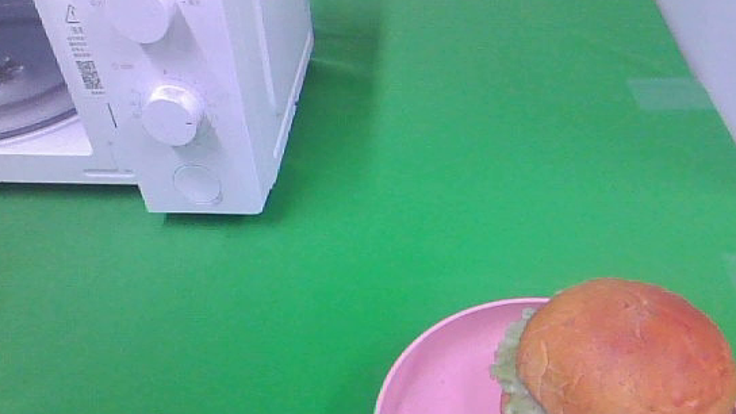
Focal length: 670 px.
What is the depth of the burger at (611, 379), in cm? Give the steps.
True span: about 11.6 cm
Endpoints: (501, 402), (732, 355)
Apparent span = sqrt((732 - 501)^2 + (402 - 355)^2) = 236 px
Distance = focal length * true span / apparent span = 670 * 11.6 / 236 = 32.9 cm
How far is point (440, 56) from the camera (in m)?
0.721
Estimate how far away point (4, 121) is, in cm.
55.4
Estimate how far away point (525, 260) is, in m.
0.511
